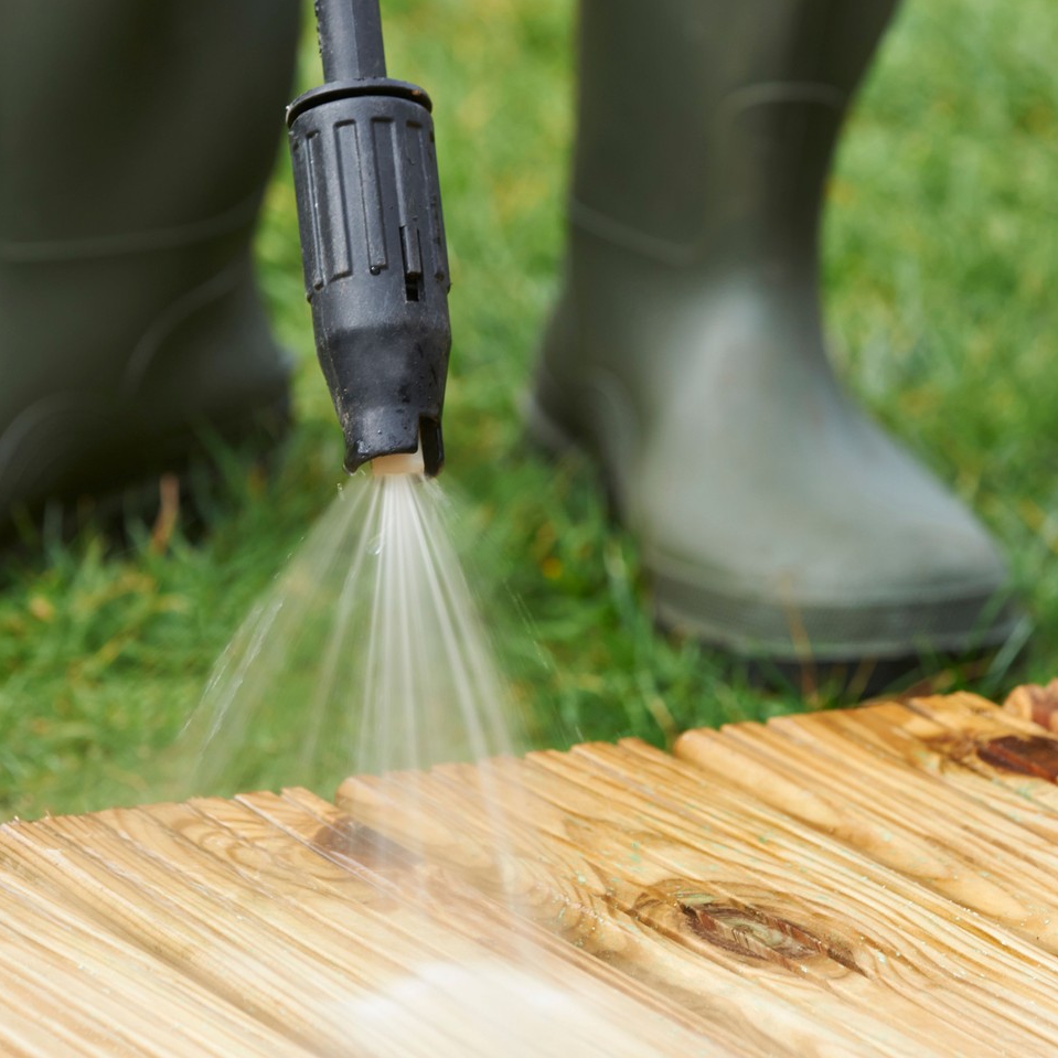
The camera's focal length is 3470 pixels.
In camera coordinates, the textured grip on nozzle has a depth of 0.88 metres.
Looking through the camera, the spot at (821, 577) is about 1.23 metres away.
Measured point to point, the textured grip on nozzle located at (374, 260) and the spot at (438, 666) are 0.26 metres apart.
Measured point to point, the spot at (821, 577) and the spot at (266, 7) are 0.29 metres apart.
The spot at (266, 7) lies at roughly 1.27 metres from the camera.
